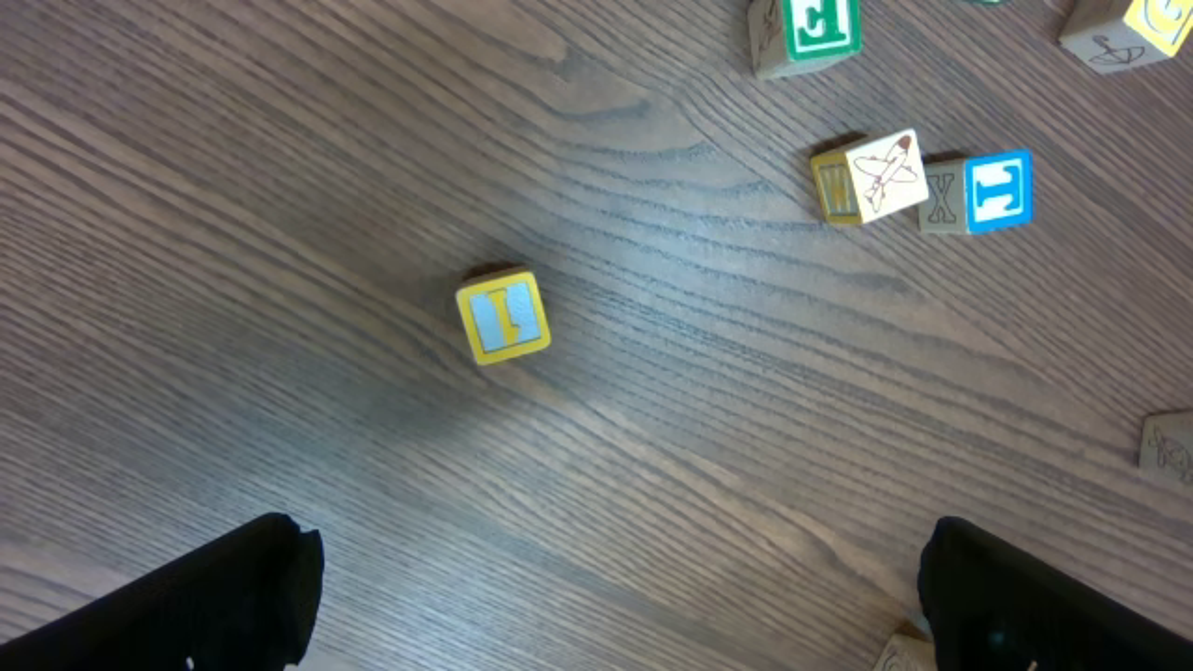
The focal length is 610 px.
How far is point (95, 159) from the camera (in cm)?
22.2
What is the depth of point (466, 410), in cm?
26.1
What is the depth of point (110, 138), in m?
0.222
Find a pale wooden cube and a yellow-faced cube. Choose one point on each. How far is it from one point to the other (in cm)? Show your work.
Pale wooden cube: pixel (1165, 450), depth ≈ 30.3 cm
Yellow-faced cube: pixel (498, 299), depth ≈ 22.4 cm
Gap in the image plane ≈ 33.1 cm
Depth gap = 30.3 - 22.4 = 7.9 cm
Distance = √(gap in the image plane² + depth gap²) = √(33.1² + 7.9²) = 34.0 cm
